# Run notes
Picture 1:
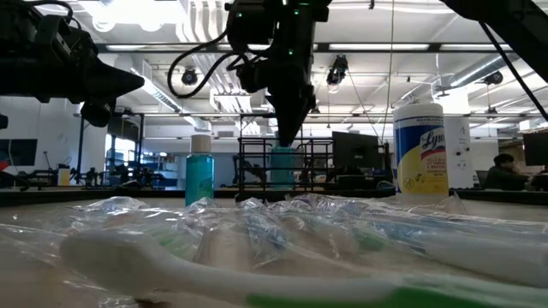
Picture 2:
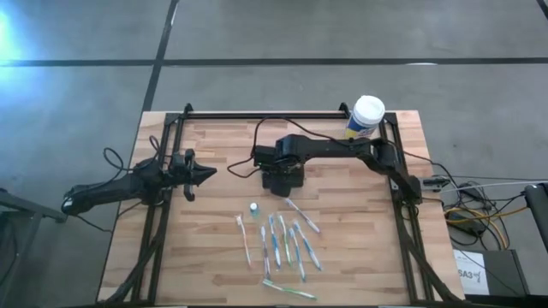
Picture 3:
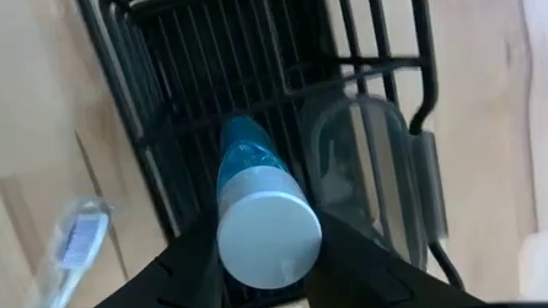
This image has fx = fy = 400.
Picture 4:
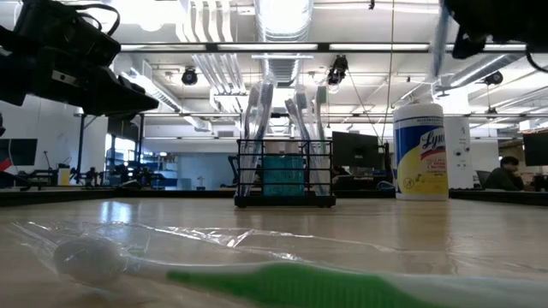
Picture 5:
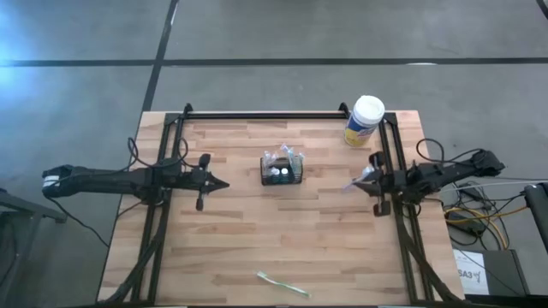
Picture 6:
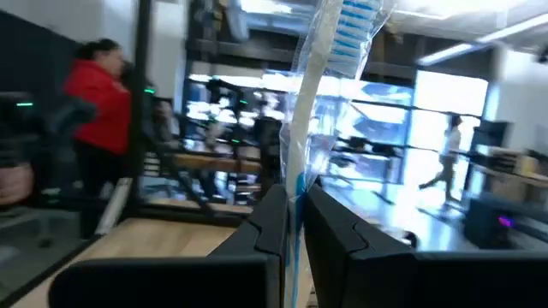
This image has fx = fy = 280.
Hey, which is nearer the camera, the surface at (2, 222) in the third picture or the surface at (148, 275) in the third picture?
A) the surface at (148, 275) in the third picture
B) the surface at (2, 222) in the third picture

A

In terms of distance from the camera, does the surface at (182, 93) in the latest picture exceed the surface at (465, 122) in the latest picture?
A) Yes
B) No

B

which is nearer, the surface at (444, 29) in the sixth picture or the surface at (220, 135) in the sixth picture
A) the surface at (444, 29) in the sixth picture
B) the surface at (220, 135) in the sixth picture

B

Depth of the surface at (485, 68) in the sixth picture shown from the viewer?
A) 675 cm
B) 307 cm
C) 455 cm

C

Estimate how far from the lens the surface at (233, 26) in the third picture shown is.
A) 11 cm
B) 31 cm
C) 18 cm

C

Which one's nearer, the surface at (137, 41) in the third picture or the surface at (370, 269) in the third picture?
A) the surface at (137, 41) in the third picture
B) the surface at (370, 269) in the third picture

B

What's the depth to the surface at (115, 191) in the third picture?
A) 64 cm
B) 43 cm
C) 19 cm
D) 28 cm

C

